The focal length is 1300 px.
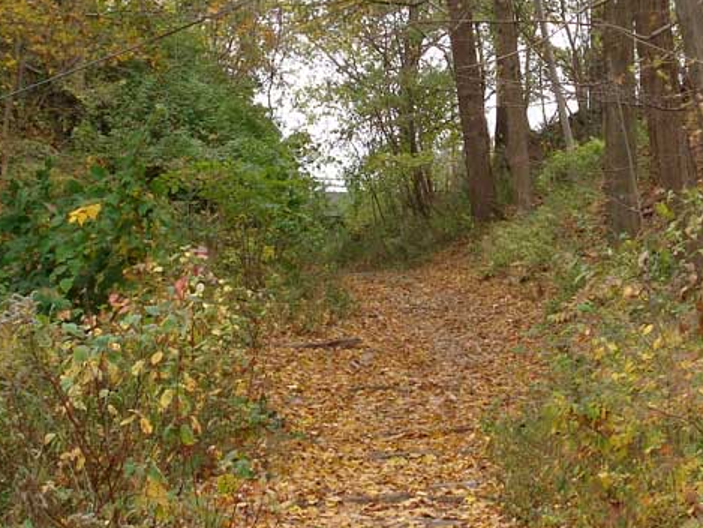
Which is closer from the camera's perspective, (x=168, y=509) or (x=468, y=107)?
(x=168, y=509)

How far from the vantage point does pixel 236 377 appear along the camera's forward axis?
11.6m

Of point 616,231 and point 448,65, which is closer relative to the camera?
point 616,231

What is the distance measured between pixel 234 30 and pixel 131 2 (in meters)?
3.85

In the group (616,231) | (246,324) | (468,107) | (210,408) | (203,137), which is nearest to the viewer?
(210,408)

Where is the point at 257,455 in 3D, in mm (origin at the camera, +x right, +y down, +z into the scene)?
(-831, 1686, 11385)

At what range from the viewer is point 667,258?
12468 millimetres

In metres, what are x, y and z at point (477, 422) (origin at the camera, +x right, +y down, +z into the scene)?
(1.32, 1.65, 13.44)

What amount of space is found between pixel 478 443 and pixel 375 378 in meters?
3.69

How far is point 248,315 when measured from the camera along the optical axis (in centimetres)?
1621

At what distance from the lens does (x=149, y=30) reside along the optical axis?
63.0ft

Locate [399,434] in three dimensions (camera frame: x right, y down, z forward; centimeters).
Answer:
(50, 177, 1335)

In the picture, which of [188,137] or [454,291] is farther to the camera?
[454,291]

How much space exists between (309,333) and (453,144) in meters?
17.1

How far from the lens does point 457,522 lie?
32.4 ft

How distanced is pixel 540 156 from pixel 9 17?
19193 mm

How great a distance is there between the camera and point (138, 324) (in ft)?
28.6

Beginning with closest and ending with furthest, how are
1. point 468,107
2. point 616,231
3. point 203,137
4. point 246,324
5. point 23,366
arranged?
point 23,366
point 246,324
point 616,231
point 203,137
point 468,107

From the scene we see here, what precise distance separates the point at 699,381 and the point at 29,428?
13.8 ft

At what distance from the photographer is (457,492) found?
1080 cm

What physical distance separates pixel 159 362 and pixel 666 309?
461 centimetres

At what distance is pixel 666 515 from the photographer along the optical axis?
293 inches

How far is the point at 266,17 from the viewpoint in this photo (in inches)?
616
